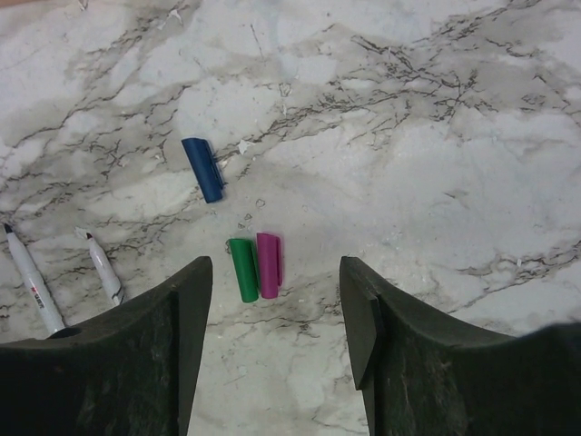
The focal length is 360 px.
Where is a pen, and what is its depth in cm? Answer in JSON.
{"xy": [33, 281], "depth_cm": 23.2}
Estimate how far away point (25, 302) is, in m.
0.24
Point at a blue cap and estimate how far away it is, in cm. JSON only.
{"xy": [198, 152], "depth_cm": 21.8}
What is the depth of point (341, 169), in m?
0.23
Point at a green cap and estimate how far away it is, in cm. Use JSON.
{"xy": [242, 249], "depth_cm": 22.2}
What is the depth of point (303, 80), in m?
0.22
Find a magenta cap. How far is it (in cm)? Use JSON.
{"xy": [267, 242], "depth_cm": 22.3}
